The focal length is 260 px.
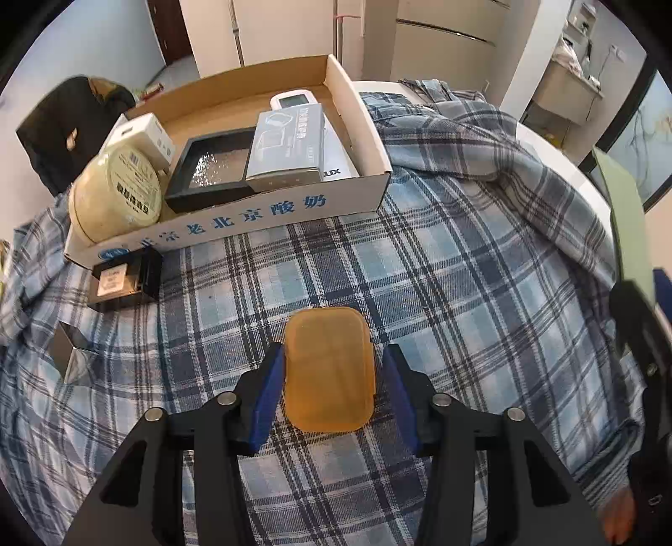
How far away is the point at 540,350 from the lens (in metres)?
0.13

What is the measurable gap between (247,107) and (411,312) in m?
0.24

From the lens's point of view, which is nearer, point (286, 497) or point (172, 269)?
point (286, 497)

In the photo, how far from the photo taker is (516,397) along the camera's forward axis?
0.401 feet

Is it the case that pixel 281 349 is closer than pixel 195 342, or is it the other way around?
pixel 281 349

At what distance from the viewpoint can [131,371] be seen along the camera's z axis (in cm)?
12.2

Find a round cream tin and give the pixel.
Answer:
(115, 195)

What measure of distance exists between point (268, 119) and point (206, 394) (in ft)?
0.60

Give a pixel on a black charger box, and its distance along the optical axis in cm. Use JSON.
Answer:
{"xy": [124, 281], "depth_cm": 12.7}

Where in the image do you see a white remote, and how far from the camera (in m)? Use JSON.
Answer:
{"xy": [292, 100], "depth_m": 0.186}

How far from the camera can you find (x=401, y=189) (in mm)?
177

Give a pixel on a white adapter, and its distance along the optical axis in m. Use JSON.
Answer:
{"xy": [147, 132], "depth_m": 0.121}

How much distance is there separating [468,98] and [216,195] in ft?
0.95

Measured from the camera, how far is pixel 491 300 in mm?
146

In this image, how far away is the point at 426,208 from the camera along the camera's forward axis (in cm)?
17.1

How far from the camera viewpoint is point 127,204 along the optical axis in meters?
0.12

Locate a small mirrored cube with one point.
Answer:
[69, 357]

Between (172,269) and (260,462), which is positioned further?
(172,269)

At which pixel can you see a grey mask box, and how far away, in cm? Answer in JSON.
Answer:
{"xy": [287, 143], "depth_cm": 14.2}

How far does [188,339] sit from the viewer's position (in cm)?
13.4

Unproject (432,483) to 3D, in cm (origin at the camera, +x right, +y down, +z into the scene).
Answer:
(2.5, 5.1, 4.8)

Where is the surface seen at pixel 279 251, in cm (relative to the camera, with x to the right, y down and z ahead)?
(-3.5, -2.0, 15.7)

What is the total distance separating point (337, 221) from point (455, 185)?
101mm
